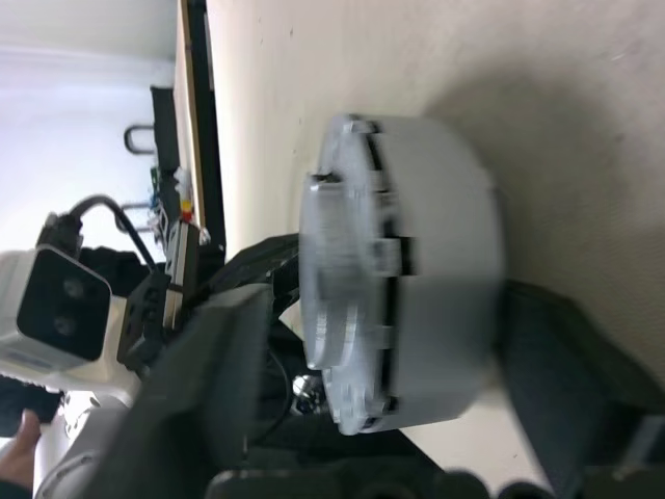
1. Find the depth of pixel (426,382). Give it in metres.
~0.090m
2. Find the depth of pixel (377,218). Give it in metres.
~0.084m
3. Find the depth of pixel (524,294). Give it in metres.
~0.083m
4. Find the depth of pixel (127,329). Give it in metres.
~0.174m
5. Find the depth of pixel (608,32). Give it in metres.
~0.087m
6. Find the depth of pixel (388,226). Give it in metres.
~0.083m
